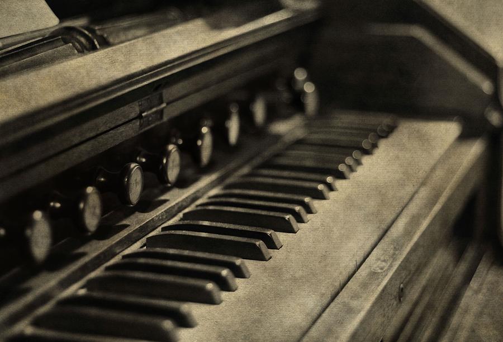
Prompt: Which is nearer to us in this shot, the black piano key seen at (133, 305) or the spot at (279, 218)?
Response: black piano key seen at (133, 305)

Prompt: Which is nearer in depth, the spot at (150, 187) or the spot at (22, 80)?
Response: spot at (22, 80)

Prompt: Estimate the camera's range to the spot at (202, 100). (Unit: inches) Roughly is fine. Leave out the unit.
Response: 27

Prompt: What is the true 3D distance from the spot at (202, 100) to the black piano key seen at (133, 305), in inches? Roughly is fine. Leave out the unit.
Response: 9

